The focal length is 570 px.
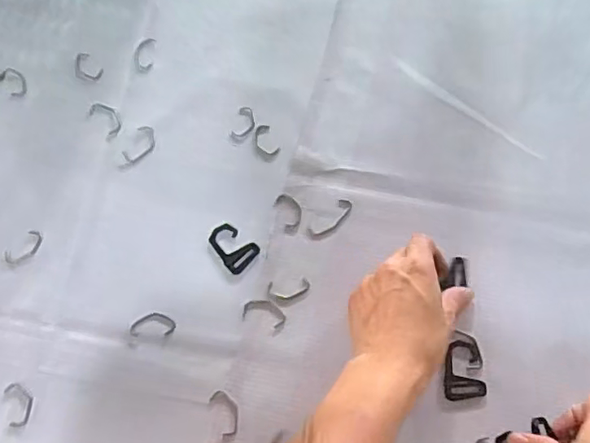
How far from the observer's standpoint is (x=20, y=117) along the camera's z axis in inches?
21.12

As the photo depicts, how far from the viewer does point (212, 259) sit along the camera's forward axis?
0.47 metres

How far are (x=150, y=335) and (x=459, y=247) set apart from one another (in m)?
0.25

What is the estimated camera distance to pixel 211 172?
1.644 ft

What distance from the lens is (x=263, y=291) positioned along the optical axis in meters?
0.46

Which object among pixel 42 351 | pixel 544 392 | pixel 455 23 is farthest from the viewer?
pixel 455 23

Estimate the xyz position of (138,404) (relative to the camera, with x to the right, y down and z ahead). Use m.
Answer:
(-0.115, 0.135, 0.428)

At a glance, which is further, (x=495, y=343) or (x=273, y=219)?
(x=273, y=219)

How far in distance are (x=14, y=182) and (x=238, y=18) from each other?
10.21 inches

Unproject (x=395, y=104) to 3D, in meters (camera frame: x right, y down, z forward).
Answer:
(0.091, -0.106, 0.514)

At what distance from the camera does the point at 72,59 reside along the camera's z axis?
1.833 feet

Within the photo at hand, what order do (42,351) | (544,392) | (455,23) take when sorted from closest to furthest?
1. (544,392)
2. (42,351)
3. (455,23)

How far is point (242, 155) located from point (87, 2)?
0.24 m

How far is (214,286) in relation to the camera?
0.46 meters

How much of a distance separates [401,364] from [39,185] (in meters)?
0.35

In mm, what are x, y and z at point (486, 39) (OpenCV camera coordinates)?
(181, -172, 528)

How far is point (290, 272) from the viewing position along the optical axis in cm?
45.8

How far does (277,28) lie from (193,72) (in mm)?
94

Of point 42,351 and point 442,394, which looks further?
point 42,351

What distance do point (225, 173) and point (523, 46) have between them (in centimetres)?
30.1

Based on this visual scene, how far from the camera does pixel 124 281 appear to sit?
1.534ft

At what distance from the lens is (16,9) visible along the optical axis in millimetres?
589
